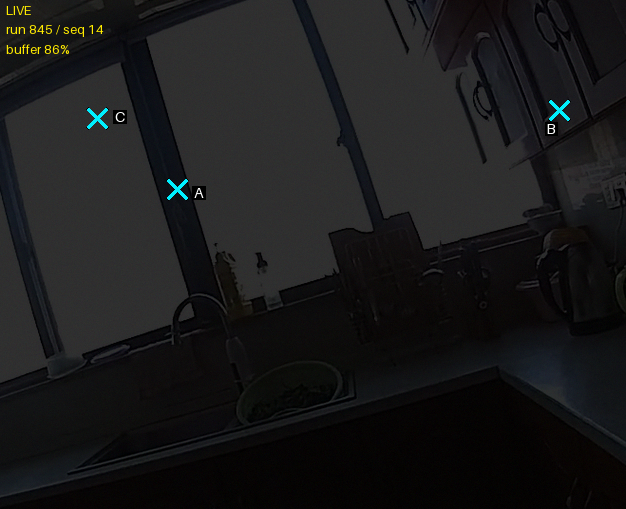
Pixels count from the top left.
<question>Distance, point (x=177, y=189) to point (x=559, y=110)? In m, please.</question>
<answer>~1.4 m.</answer>
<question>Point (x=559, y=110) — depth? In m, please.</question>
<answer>~1.2 m.</answer>
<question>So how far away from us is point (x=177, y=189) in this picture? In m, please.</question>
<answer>~2.1 m.</answer>
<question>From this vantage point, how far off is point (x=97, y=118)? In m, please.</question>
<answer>~2.2 m.</answer>
